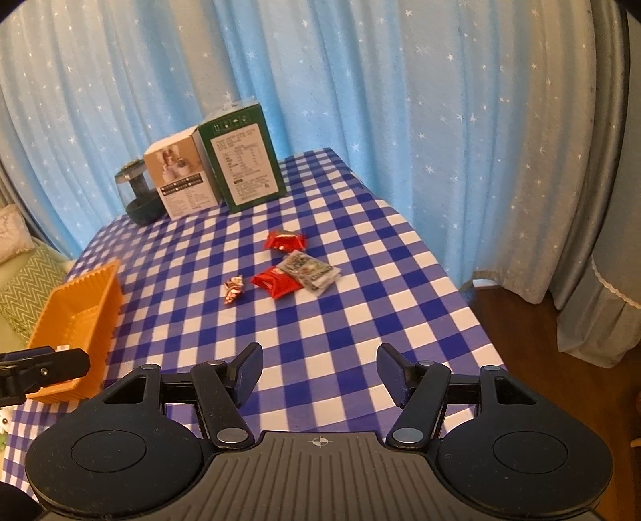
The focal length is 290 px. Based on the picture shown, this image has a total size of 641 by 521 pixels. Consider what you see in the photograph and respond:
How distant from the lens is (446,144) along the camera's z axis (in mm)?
769

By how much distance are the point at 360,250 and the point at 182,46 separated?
733 millimetres

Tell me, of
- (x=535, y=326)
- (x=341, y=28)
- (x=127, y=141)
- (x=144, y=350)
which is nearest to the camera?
(x=144, y=350)

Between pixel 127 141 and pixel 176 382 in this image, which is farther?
pixel 127 141

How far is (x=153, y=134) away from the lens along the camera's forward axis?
80.0 cm

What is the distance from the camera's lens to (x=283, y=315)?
37.6 centimetres

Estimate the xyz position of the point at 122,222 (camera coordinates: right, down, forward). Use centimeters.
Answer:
(-61.4, -17.3, 78.1)

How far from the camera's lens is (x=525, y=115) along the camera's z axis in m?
0.70

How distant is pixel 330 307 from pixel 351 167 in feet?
2.18

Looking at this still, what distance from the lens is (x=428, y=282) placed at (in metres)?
0.36

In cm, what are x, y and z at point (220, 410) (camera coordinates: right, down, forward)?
(-2.5, 3.3, 6.7)

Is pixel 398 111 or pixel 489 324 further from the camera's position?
pixel 489 324

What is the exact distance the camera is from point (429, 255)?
398 millimetres

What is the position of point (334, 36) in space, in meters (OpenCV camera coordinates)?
(0.041, -0.668, 0.633)

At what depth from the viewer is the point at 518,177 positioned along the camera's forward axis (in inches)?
33.82

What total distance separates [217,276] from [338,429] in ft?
1.03

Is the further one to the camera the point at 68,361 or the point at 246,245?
the point at 246,245

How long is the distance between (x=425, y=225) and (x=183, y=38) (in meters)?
0.96

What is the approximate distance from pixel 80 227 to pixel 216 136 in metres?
1.15

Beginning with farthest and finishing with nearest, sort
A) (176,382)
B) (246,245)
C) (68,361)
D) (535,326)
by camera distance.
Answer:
(535,326) > (246,245) > (68,361) > (176,382)

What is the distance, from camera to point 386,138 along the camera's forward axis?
0.81m

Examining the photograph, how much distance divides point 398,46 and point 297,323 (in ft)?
2.46

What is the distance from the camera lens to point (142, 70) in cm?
64.2
